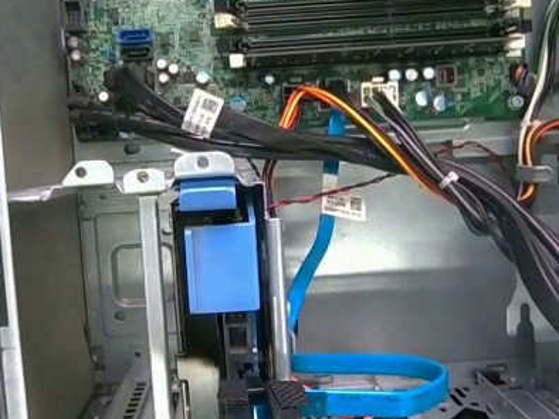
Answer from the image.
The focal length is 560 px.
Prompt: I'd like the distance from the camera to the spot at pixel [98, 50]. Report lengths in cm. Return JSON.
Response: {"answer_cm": 29.3}

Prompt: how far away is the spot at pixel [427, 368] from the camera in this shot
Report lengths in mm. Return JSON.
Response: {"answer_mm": 188}

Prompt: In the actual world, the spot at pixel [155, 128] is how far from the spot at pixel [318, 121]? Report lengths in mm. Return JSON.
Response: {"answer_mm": 95}

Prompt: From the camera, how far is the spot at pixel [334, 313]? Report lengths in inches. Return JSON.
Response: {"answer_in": 13.3}

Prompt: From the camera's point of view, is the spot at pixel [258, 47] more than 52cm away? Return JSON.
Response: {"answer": false}

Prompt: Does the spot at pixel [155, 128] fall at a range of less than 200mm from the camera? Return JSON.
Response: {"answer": false}

